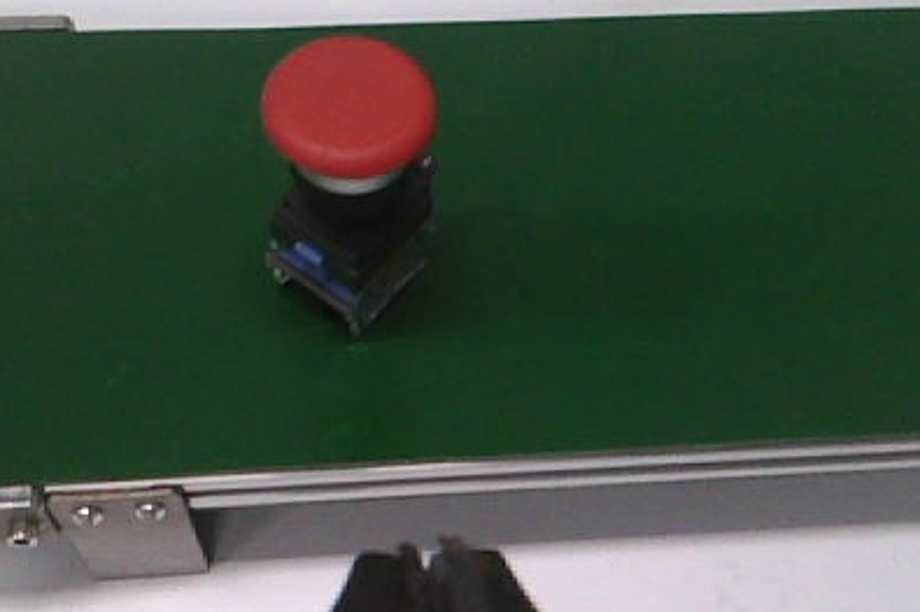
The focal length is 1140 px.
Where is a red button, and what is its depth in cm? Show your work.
Pixel: (348, 101)
Edge pixels: (262, 107), (434, 107)
Apparent size = 434 − 262 = 172 px
Physical size ≈ 3.8 cm
Distance = focal length × physical size ÷ apparent size = 1140 × 3.8 ÷ 172 = 25.2 cm
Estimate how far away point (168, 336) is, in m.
0.306
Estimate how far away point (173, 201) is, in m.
0.325
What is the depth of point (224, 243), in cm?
32.0
